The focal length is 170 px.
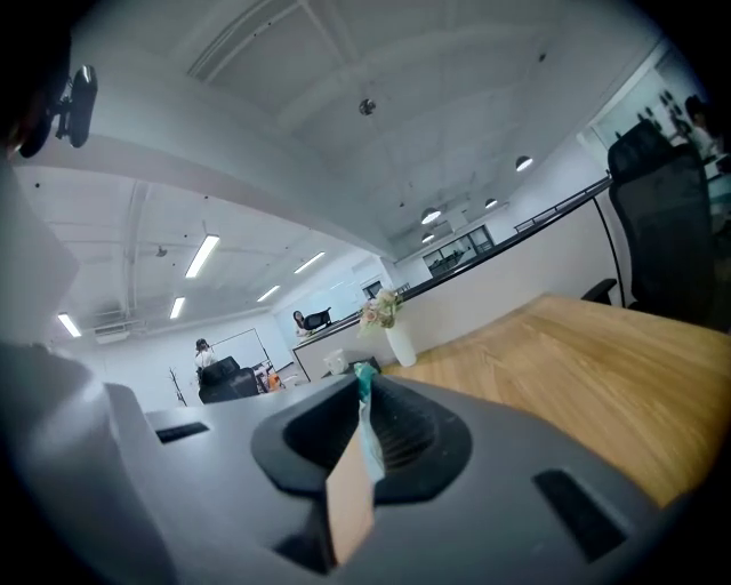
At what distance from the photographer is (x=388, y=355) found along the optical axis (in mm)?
737

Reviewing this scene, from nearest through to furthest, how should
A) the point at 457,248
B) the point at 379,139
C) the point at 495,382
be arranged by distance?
the point at 495,382, the point at 379,139, the point at 457,248

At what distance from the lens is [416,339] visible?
2.281 feet

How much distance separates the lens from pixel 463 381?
382 millimetres

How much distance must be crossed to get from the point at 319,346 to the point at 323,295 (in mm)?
4908

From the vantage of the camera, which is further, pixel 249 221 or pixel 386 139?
pixel 249 221

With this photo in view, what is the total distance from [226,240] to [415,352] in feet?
13.27

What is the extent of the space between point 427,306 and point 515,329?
332 mm

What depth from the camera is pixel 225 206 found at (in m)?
2.25

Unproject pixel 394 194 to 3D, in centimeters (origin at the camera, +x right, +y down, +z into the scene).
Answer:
(77.9, -244.9, 414.7)

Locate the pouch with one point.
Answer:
(368,431)

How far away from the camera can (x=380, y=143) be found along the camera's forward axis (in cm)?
254.0

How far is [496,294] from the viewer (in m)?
0.58

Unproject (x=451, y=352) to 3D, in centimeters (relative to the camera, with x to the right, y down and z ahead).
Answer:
(31.3, 23.3, 55.7)

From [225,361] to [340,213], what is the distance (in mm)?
2472

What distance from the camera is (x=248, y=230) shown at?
10.212 ft

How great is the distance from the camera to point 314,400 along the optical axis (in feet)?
0.23

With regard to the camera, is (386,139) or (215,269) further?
(215,269)
